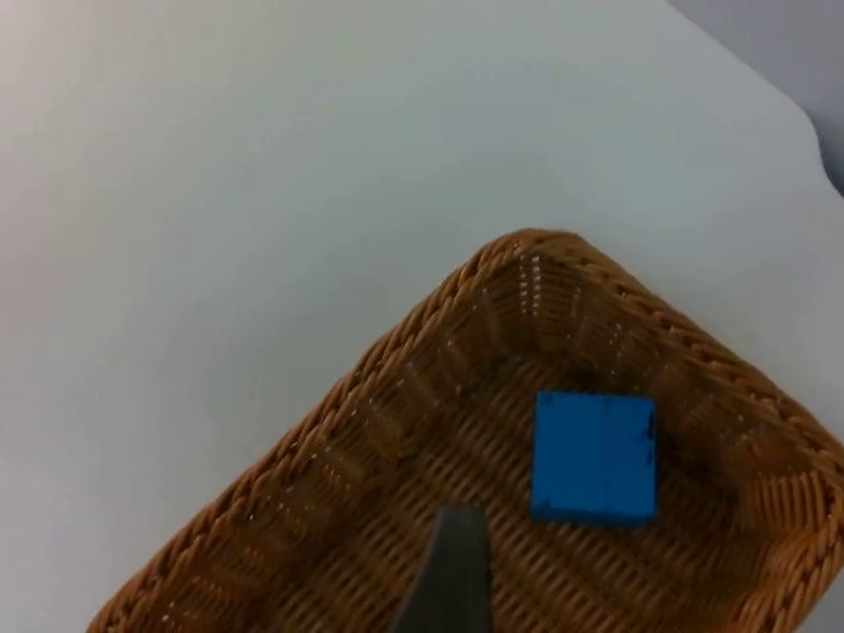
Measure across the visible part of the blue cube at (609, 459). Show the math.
Physical size ≈ 4.8 cm
Opposite edges: (534, 456), (654, 462)
Size in pixels = √((654 - 534)² + (462 - 456)²) = 120 px
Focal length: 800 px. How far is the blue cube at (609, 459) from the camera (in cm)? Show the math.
Distance = focal length · physical size / size in pixels = 800 · 4.8 / 120 = 32.0 cm
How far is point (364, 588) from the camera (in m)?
0.372
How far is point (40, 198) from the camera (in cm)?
48.0
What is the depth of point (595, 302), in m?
0.369
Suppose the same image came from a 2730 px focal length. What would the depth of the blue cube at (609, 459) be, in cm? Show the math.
Distance = focal length · physical size / size in pixels = 2730 · 4.8 / 120 = 109.2 cm
